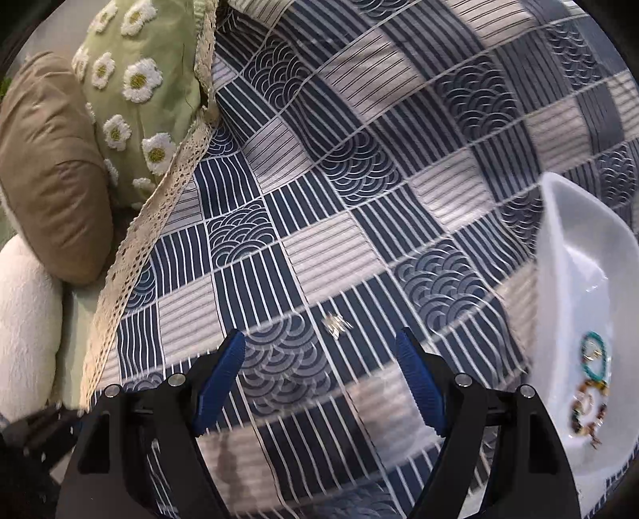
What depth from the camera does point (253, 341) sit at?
19.1 cm

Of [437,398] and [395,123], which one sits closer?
[437,398]

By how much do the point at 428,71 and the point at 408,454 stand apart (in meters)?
0.309

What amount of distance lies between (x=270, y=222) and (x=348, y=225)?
0.268ft

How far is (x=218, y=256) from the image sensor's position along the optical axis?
0.789 feet

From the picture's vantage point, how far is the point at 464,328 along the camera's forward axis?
0.551 feet

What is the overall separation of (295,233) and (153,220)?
0.162m

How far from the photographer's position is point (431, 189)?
230mm

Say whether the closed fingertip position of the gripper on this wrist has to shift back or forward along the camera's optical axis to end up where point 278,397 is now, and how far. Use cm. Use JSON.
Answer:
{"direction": "forward", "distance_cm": 3.7}

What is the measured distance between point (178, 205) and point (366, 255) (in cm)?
20.9

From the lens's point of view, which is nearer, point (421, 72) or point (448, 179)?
point (421, 72)

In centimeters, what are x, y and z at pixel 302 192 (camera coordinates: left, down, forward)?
(1.7, -8.1, 26.5)

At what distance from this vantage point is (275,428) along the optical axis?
154mm

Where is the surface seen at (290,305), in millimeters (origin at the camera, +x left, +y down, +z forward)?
(23, 33, 203)

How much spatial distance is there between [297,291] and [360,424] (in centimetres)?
12.0

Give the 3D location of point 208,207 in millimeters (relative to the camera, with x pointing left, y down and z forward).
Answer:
(128, -69, 263)

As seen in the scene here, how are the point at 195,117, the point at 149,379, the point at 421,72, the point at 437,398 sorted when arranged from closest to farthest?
the point at 437,398 → the point at 421,72 → the point at 149,379 → the point at 195,117

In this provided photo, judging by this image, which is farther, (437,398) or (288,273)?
(288,273)

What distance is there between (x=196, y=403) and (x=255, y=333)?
0.130 m

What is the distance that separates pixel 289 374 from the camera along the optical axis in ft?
0.572

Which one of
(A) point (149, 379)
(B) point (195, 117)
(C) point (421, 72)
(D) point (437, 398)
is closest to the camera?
(D) point (437, 398)

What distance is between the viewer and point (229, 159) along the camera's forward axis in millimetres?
273

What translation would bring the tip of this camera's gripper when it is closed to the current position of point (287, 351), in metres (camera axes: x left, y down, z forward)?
(0.025, 0.030, 0.055)

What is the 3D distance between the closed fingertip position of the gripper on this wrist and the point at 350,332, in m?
0.061

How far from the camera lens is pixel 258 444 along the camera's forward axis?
0.148 m

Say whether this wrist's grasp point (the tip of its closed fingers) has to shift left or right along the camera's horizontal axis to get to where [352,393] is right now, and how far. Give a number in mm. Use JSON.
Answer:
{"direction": "right", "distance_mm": 24}

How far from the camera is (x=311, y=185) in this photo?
0.267 meters
